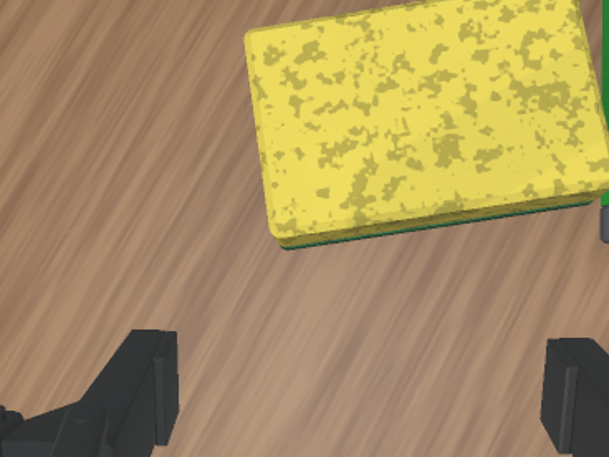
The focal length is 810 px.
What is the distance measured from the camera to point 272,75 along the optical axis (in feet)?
0.687

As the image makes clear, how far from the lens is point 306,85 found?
0.208 m

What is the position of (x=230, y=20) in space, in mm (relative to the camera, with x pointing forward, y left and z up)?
(239, 22, 62)

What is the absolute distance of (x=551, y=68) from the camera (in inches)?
8.05

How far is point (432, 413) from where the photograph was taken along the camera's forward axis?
21.6 centimetres

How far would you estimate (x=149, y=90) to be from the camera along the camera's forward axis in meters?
0.237

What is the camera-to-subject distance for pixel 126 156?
9.22 inches

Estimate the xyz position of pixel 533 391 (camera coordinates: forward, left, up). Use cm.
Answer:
(21.5, -6.1, -4.3)

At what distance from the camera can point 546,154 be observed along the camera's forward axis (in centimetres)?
20.1

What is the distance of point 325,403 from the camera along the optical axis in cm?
21.8

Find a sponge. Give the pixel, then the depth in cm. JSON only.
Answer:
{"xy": [427, 115], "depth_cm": 20.5}
